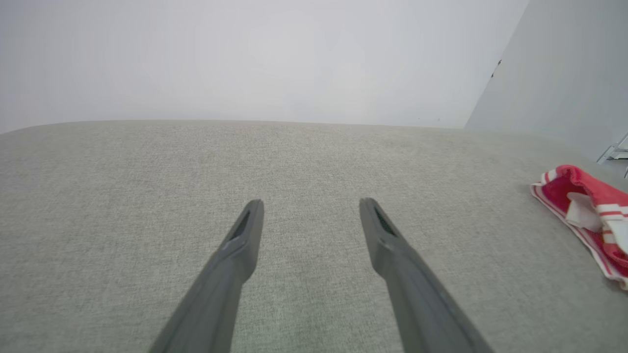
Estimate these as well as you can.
The real-world distance between the spot at <112, 118> and the spot at <118, 67> is approximately 109 millimeters.
The spot at <422, 284> and the spot at <247, 132> sit about 319 millimeters from each other.
The distance separating the spot at <77, 30> and the spot at <286, 251> is roughly 532 millimeters.
From the lens, the spot at <112, 118> is about 487 millimeters away.
Of the spot at <118, 67> and the spot at <338, 323>, the one nearer the lens is the spot at <338, 323>.
Looking through the camera, the spot at <77, 30> is about 394 millimeters away.
The spot at <422, 284> is at a depth of 64 millimeters.
The spot at <247, 132> and the spot at <286, 251> differ in depth, and the closer of them is the spot at <286, 251>.
